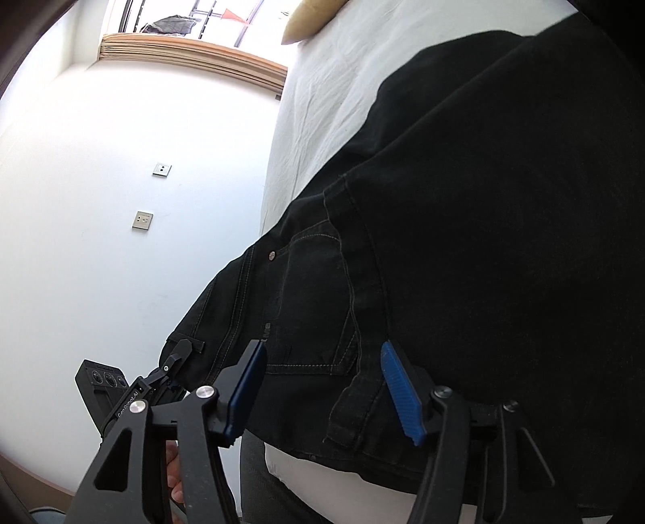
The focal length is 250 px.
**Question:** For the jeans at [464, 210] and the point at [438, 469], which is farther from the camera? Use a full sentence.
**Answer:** Between the jeans at [464, 210] and the point at [438, 469], the one lying at greater depth is the jeans at [464, 210].

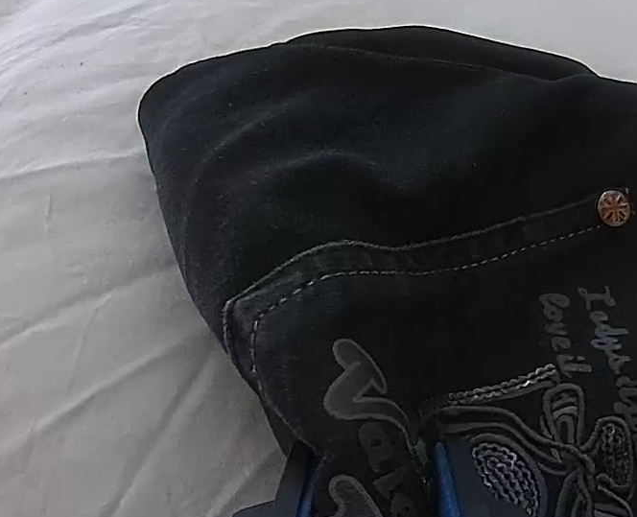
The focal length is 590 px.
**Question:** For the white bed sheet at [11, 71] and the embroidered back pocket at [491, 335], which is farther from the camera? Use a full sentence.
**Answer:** Between the white bed sheet at [11, 71] and the embroidered back pocket at [491, 335], the one lying at greater depth is the white bed sheet.

